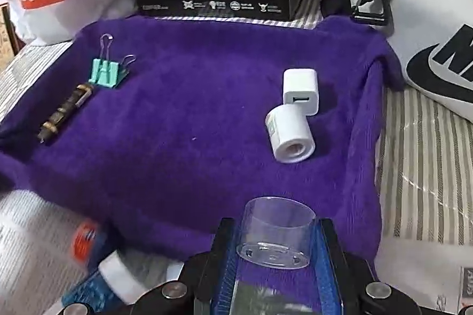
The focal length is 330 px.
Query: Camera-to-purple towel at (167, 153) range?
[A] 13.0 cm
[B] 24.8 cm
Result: B
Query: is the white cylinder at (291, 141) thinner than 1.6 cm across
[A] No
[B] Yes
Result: A
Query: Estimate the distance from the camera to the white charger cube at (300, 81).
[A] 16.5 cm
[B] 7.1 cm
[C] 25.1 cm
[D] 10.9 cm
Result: C
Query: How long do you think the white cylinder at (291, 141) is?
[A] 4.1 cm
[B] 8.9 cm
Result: A
